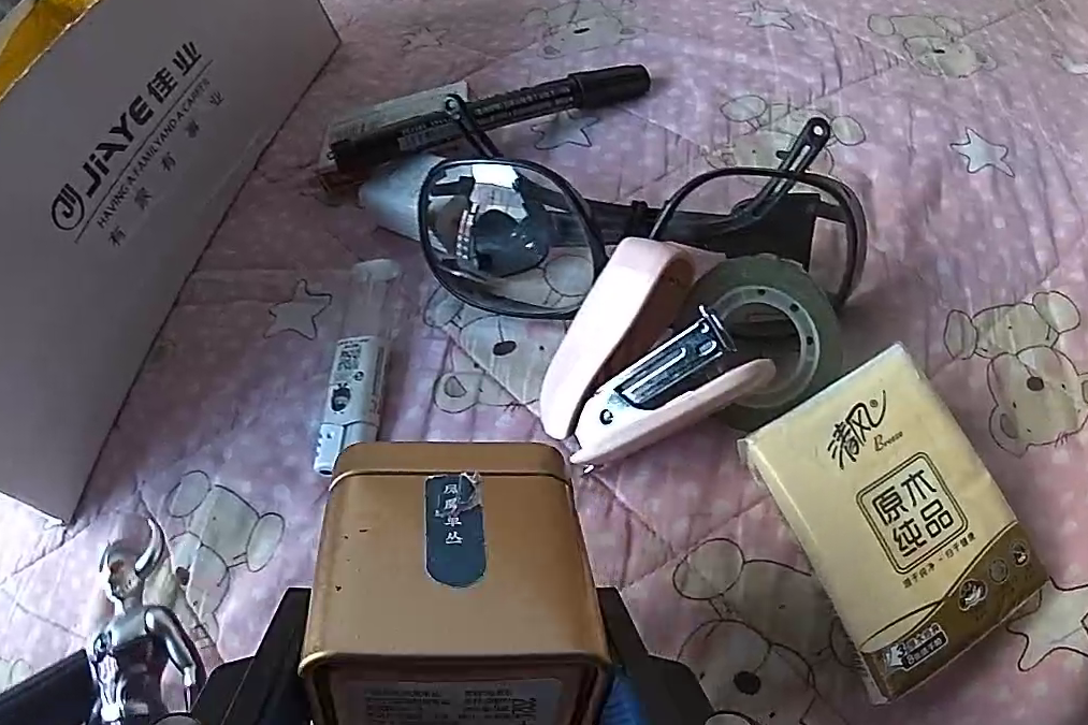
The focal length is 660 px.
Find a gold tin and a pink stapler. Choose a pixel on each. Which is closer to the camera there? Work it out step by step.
Gold tin: at (457, 554), depth ≈ 10.4 cm
Pink stapler: at (623, 361), depth ≈ 16.3 cm
Depths: 10.4 < 16.3
Answer: gold tin
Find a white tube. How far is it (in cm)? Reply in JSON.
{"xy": [354, 361], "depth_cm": 21.4}
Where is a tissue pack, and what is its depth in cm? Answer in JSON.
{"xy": [902, 522], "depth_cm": 12.6}
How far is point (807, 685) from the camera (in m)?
0.139
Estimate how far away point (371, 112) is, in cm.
26.7
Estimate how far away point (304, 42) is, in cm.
30.7
